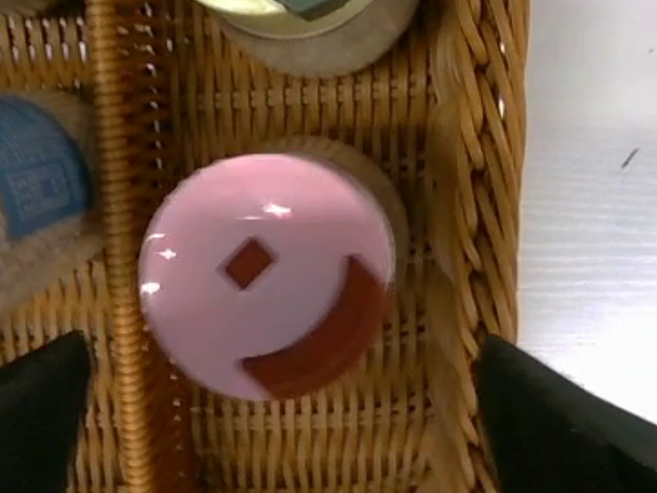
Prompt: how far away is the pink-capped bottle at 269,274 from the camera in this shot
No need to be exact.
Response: 137 mm

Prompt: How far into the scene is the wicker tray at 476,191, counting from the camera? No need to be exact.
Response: 185 mm

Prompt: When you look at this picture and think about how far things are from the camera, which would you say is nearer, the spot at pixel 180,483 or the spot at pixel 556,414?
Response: the spot at pixel 556,414

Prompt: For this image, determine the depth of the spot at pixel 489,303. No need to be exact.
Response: 190 mm

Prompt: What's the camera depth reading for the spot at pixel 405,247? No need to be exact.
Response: 232 mm

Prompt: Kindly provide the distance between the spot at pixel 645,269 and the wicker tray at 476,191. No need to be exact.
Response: 97 mm

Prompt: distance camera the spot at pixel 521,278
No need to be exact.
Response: 250 mm

